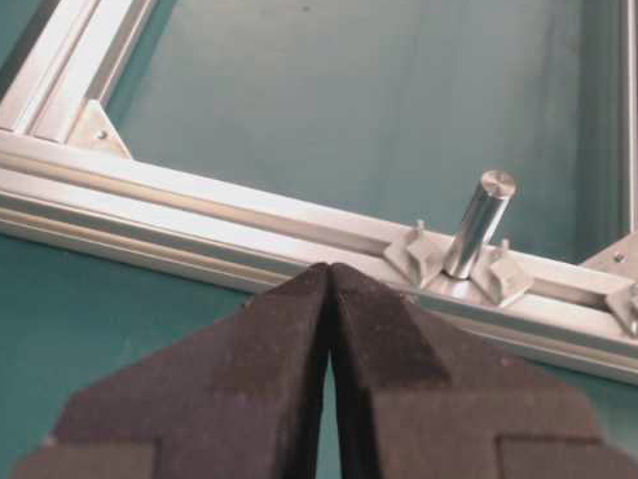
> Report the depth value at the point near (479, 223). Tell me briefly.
I'd estimate 29.2 cm.
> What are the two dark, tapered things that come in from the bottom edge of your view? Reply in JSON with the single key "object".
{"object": "gripper fingers"}
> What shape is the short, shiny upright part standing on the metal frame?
It is a cylinder.
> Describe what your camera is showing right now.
Dark gripper fingers point towards a silvery metal frame of grooved bars on a teal surface, with a short shiny metal rod held between two small fittings on the nearest bar.
